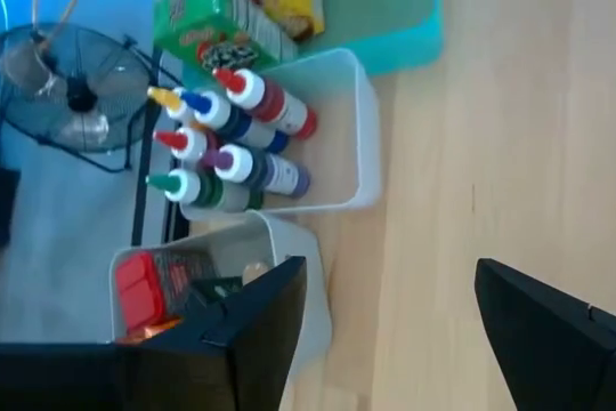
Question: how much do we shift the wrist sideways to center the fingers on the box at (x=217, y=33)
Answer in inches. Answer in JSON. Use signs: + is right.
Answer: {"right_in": -4.8}

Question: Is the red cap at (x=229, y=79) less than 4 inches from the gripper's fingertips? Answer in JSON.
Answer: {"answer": false}

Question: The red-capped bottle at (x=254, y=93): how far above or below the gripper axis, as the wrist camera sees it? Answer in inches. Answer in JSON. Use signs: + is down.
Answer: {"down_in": -1.7}

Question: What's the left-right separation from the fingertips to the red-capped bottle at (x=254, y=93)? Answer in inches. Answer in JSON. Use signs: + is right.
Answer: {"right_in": -3.5}

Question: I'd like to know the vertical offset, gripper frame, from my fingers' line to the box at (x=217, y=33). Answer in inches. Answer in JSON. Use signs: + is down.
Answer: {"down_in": -3.4}

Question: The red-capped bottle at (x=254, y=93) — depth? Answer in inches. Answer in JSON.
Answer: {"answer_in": 11.4}

